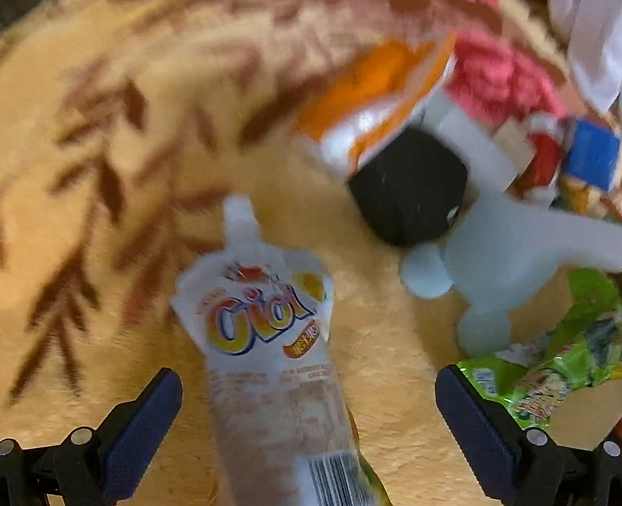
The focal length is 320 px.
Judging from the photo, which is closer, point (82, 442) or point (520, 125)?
point (82, 442)

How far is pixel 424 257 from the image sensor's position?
0.596 feet

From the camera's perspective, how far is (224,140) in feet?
0.575

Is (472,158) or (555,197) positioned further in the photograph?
(555,197)

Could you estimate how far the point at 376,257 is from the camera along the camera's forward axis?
0.177 meters

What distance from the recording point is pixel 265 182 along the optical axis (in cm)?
17.5

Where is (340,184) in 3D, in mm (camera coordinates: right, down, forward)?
(17, -41, 184)

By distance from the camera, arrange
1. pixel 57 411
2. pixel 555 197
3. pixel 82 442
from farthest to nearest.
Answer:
pixel 555 197 > pixel 57 411 > pixel 82 442

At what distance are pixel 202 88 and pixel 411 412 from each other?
9.05 inches

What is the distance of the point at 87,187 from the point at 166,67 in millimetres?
103

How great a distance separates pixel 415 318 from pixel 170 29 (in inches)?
11.22

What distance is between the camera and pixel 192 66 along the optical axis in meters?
0.186

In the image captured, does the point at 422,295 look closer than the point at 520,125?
Yes

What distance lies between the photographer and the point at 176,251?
0.519 feet

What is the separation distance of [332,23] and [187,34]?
120mm

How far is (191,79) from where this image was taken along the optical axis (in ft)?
0.598

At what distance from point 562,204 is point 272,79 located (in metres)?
0.264

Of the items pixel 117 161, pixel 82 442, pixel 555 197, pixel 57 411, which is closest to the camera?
pixel 82 442

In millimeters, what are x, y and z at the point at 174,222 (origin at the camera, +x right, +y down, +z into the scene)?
(-74, -18, 161)

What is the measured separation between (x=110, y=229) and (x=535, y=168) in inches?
12.48

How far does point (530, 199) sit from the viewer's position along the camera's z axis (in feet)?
0.689

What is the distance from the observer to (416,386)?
0.484 ft

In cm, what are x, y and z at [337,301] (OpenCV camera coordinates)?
(1.4, 2.5, 16.5)
